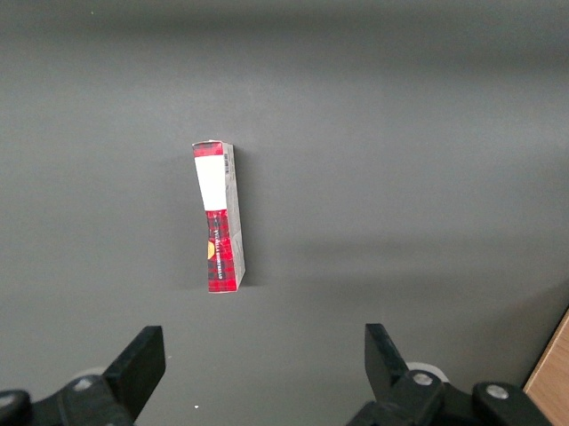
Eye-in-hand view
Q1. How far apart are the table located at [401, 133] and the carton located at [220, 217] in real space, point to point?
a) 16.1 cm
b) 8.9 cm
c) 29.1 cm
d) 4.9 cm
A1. c) 29.1 cm

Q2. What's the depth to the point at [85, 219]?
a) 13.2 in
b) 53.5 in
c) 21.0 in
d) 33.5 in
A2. c) 21.0 in

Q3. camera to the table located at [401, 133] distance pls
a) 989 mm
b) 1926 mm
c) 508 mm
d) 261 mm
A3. c) 508 mm

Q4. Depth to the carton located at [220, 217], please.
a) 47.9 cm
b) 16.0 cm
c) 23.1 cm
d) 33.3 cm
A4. a) 47.9 cm

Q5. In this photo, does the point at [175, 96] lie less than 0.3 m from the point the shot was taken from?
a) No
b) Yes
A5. a) No

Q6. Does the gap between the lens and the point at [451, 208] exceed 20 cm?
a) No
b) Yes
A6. b) Yes

